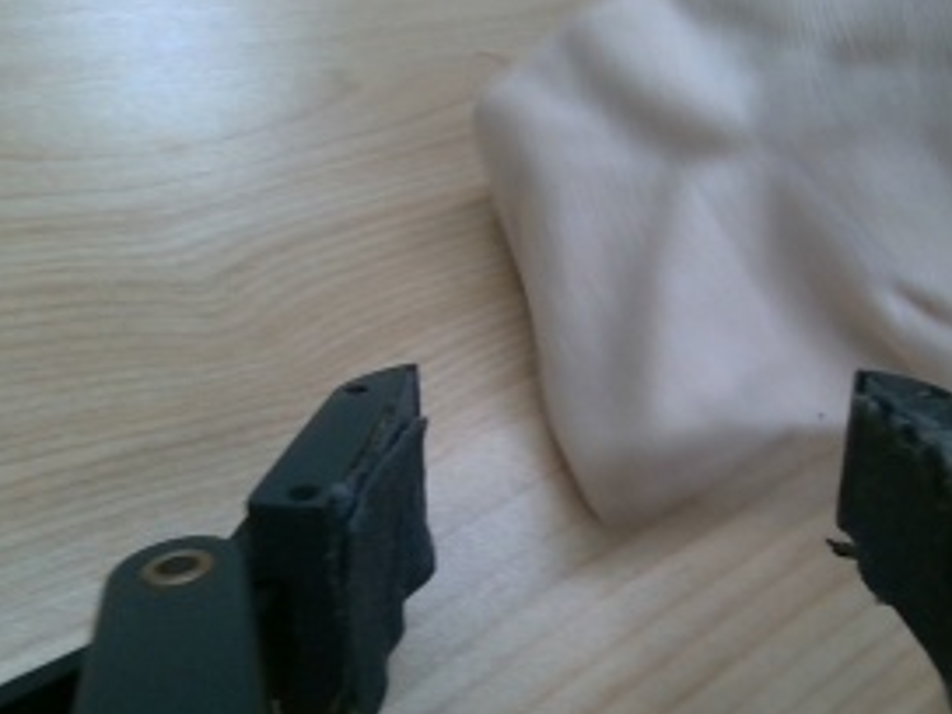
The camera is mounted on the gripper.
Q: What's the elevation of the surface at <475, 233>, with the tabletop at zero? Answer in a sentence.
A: The surface at <475, 233> is 0.0 centimeters above the tabletop.
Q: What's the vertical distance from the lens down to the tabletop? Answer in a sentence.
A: The camera is 11.7 centimeters above the tabletop.
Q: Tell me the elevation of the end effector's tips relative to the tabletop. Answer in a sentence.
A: The fingertips are 2.4 centimeters off the tabletop.
